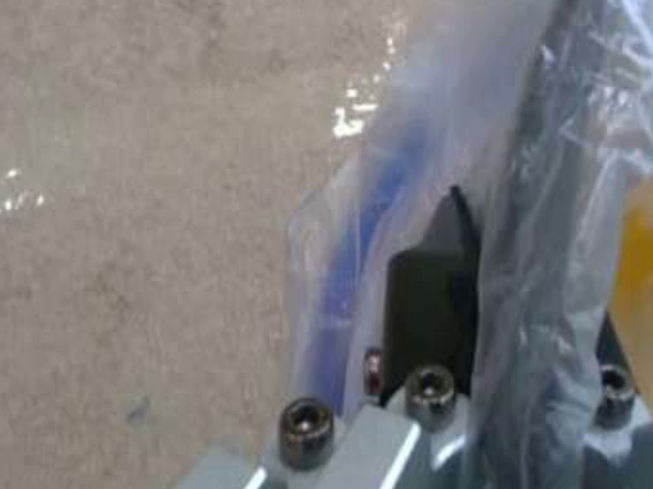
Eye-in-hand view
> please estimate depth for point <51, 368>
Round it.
39 centimetres.
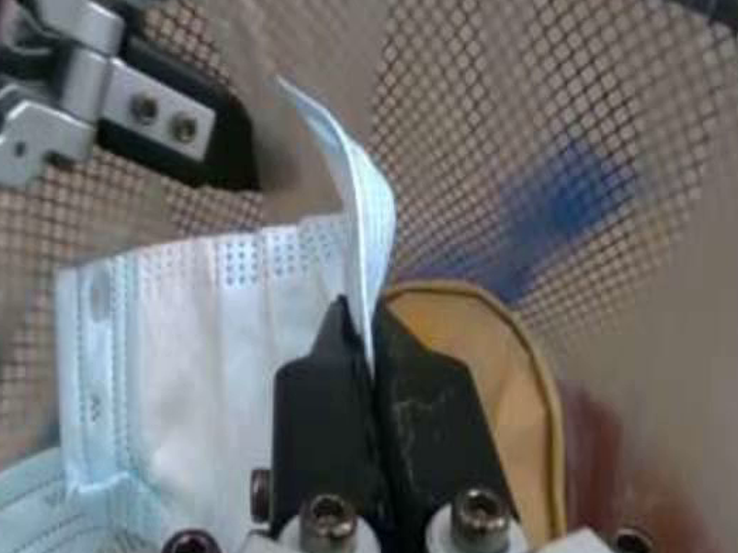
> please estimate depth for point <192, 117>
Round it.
16 centimetres.
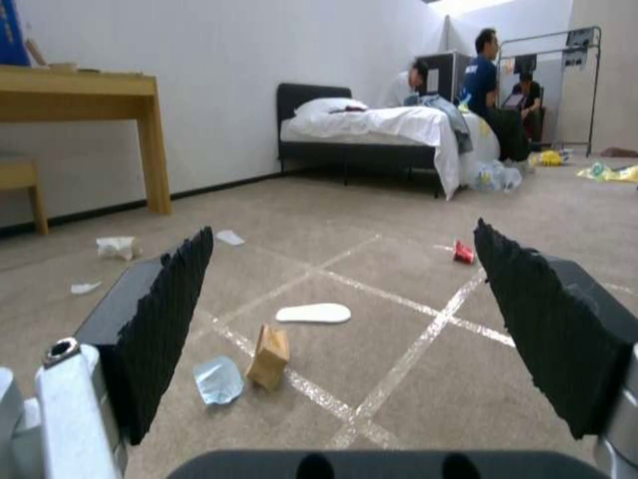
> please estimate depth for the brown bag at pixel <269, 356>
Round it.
83 centimetres.
